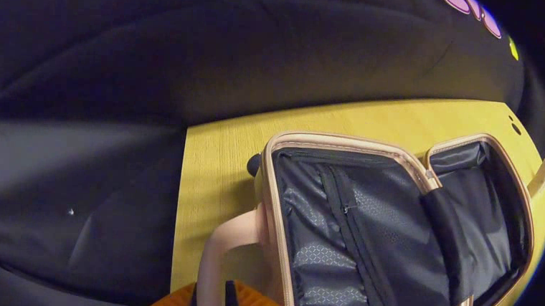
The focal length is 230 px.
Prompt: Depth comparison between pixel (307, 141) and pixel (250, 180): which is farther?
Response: Pixel (250, 180)

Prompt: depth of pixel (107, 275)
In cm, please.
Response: Approx. 28.8 cm

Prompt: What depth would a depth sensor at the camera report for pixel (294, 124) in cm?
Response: Approx. 41.5 cm

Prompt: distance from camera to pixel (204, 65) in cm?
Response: Approx. 26.5 cm

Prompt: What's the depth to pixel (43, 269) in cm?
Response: Approx. 21.8 cm

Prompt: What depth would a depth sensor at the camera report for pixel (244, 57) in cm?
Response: Approx. 27.0 cm

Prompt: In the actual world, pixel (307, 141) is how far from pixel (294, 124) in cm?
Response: Approx. 18.6 cm

